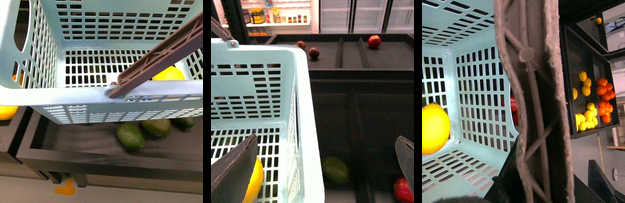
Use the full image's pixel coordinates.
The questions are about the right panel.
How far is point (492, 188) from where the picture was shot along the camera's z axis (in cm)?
6.6

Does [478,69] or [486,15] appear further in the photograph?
[478,69]

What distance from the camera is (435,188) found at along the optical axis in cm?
22.3

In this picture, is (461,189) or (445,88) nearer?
(461,189)

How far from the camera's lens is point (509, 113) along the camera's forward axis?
0.893ft

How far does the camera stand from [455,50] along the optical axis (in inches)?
12.26

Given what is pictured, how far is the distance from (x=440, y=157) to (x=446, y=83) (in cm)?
13.8

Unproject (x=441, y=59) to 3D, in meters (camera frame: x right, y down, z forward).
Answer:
(-0.154, -0.079, 0.311)

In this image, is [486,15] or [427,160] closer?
[486,15]

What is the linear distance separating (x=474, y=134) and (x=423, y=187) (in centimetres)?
12.4

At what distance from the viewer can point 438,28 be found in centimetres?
22.4

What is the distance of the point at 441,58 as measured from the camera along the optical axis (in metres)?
0.31

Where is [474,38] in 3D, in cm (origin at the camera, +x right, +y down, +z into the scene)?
(-8.1, -10.4, 27.6)

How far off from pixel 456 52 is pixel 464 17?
120 mm

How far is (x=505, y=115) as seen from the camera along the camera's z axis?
0.28m

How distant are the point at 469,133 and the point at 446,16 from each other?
0.21 m

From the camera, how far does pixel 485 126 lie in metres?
0.31
